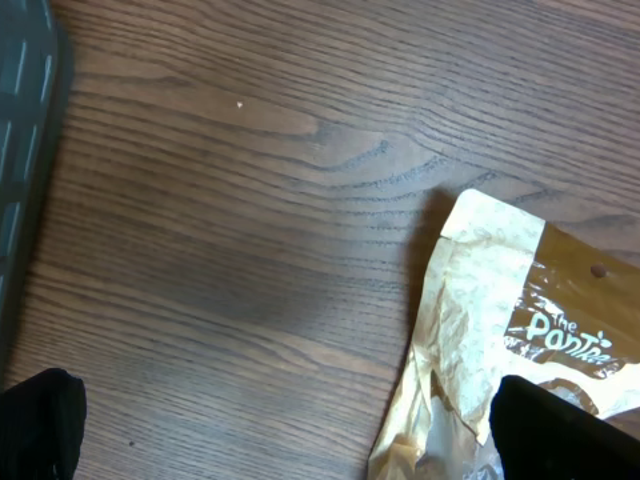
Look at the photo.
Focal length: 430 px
distance from camera to the spot at column 203, row 220 (metres): 0.243
point-to-point distance the spot at column 183, row 70–the spot at column 326, row 112 (metres): 0.081
point-to-point distance the spot at column 203, row 220–the spot at column 491, row 251 (metres): 0.152
the spot at column 326, row 112 z distance from camera (metres): 0.239
camera range to the spot at column 339, row 119 (metres): 0.240
d(the spot at column 376, row 375, the spot at column 339, row 119) (metres): 0.151
